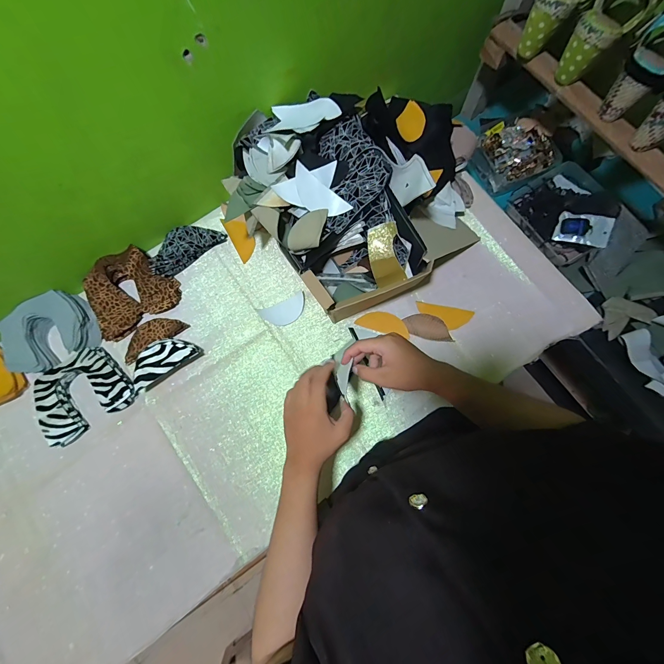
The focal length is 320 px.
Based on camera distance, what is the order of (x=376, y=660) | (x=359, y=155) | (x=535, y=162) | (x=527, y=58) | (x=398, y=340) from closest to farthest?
(x=376, y=660) < (x=398, y=340) < (x=359, y=155) < (x=527, y=58) < (x=535, y=162)

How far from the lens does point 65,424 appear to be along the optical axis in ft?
1.823

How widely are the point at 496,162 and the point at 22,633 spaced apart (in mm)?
1265

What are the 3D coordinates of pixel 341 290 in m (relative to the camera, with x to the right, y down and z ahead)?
(0.018, -0.078, 0.593)

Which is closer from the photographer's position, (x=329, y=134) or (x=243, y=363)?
(x=329, y=134)

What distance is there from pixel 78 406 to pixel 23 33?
20.94 inches

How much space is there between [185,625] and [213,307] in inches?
46.75

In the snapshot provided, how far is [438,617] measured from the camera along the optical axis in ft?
0.608

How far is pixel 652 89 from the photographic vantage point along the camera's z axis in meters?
0.454

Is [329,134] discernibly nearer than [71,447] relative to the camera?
Yes

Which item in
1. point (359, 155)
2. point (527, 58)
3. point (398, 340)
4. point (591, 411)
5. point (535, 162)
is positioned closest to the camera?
point (398, 340)

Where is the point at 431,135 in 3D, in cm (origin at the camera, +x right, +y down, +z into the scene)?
(17.0, -33.6, 54.4)

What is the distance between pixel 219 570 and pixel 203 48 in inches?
30.08

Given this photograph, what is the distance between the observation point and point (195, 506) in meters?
0.545

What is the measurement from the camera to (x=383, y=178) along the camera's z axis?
1.639 feet

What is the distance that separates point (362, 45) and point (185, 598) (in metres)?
0.986

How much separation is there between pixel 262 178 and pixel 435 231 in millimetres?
325

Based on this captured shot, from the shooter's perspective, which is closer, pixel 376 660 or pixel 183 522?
pixel 376 660

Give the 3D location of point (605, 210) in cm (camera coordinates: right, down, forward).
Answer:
(58.9, -26.1, 68.4)

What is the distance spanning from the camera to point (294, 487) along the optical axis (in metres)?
0.388

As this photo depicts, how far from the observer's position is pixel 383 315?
610mm

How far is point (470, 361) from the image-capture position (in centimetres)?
58.0

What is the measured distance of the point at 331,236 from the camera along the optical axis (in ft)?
1.724
